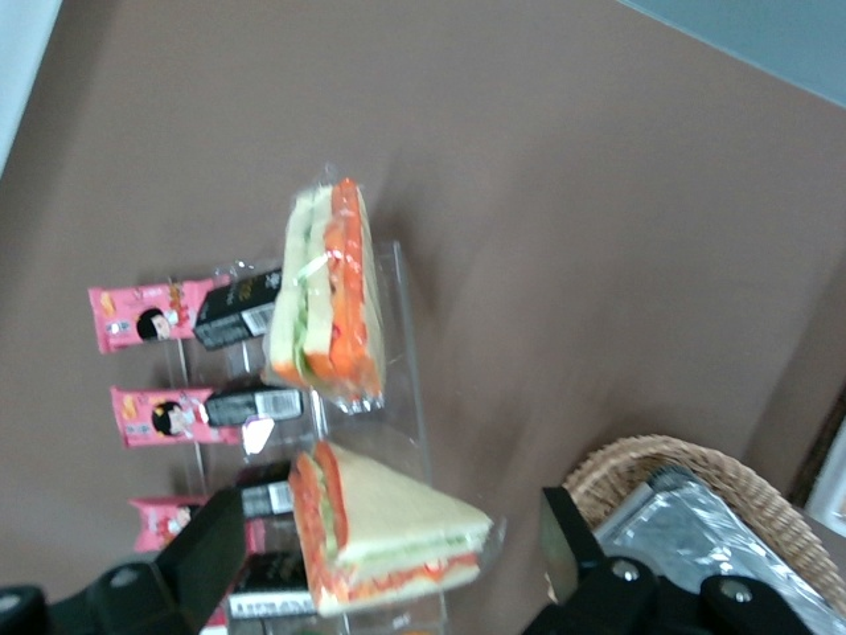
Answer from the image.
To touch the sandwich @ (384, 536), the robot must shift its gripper 0.6 inches left, 3.3 inches down and 4.6 inches forward.
